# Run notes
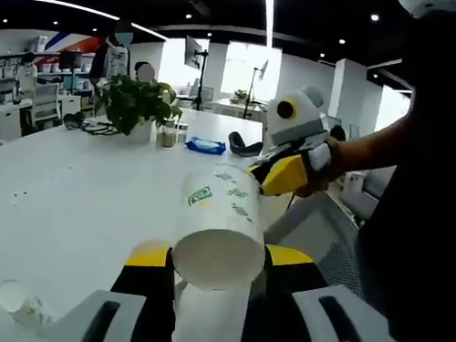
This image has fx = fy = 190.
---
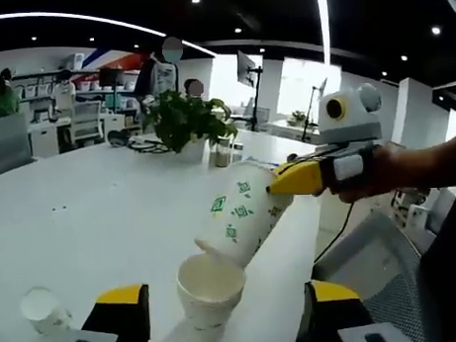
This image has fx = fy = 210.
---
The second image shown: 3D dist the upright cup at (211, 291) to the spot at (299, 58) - 6.16 metres
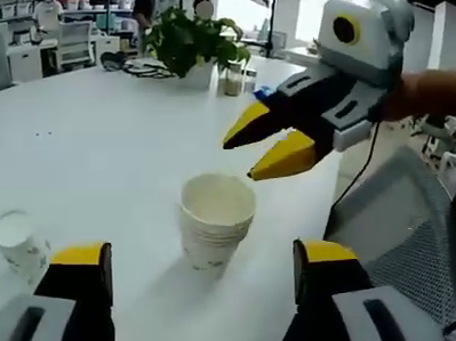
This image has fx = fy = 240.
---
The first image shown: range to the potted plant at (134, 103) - 0.64 metres
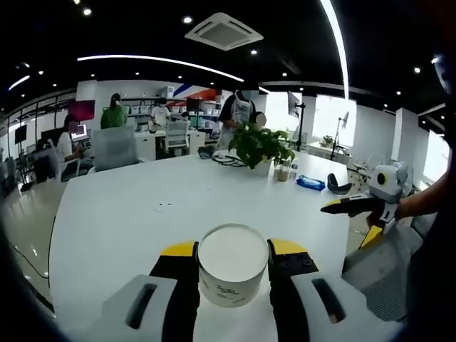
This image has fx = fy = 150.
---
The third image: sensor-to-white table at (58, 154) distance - 0.40 metres
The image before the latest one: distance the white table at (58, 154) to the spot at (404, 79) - 0.57 metres
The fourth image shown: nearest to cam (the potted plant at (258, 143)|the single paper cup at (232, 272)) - the single paper cup
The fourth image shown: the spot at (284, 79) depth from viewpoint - 4.48 metres
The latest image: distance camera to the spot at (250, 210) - 0.53 metres
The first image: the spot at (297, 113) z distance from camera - 0.22 metres
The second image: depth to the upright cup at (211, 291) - 0.20 metres
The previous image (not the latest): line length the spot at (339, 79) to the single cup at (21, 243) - 0.33 metres
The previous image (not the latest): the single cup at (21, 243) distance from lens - 0.15 metres
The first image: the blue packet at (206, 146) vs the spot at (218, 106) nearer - the blue packet at (206, 146)
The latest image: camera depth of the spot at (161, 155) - 2.83 metres
